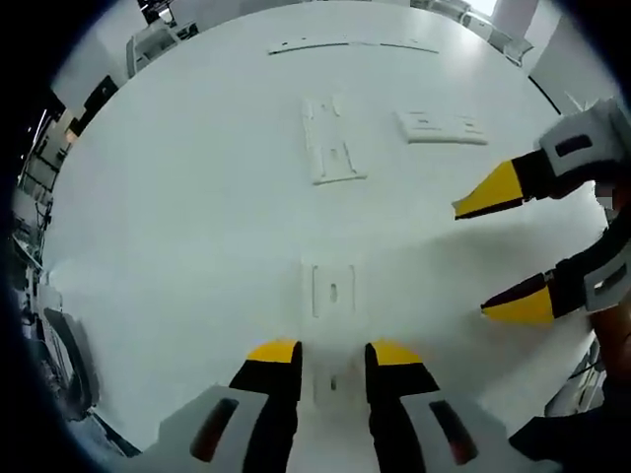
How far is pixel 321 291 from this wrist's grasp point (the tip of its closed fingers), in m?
0.021

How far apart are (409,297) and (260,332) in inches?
3.97

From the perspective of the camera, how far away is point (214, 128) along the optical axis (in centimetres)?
16.7

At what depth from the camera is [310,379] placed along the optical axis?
0.116m

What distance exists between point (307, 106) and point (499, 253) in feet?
0.708

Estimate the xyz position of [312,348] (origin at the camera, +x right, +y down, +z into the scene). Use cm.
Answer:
(-1.1, 6.7, 12.1)

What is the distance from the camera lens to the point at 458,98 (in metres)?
0.174

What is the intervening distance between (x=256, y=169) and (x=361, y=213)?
89 millimetres

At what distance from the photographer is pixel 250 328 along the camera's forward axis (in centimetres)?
12.5

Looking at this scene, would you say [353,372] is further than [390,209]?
No

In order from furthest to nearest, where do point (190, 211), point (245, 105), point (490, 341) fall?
point (245, 105) > point (190, 211) > point (490, 341)

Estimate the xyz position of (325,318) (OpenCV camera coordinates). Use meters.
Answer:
(-0.002, 0.047, 0.125)

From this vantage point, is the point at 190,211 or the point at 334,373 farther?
the point at 190,211

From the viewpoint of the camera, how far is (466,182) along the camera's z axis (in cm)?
14.5

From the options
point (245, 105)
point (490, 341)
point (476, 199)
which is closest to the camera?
point (476, 199)

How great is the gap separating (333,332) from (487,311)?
0.314 ft

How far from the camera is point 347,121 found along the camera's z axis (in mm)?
160

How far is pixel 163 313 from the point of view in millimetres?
126

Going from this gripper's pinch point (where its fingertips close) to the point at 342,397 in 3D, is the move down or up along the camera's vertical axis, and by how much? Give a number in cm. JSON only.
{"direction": "down", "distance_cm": 5.3}

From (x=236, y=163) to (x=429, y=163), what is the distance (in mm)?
161

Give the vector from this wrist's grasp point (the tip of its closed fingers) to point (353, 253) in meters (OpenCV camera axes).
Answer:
(0.018, -0.044, 0.010)

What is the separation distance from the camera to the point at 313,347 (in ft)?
0.398

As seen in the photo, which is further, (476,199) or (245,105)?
(245,105)

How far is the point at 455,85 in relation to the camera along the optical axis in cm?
18.2

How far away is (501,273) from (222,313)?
0.217m

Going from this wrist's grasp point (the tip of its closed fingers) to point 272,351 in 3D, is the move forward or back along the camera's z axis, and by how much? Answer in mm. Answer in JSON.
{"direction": "back", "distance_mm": 35}

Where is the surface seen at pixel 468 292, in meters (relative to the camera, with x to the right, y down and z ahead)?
(0.101, 0.035, 0.125)
